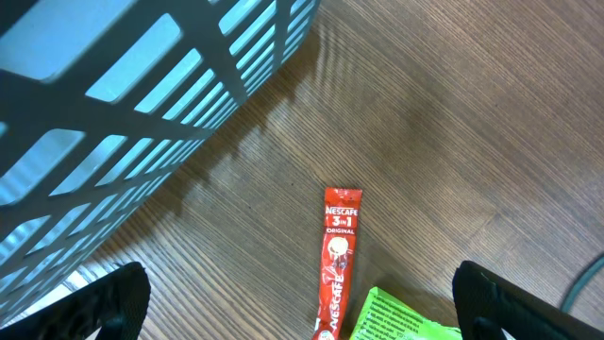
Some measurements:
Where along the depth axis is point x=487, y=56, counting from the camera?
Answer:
11.7 inches.
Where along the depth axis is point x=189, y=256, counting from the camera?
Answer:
11.2 inches.
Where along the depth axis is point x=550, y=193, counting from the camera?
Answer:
11.9 inches.
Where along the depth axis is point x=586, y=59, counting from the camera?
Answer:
11.9 inches.
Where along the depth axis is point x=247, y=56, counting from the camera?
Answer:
5.9 inches.
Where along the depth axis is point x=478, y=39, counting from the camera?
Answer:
11.7 inches.
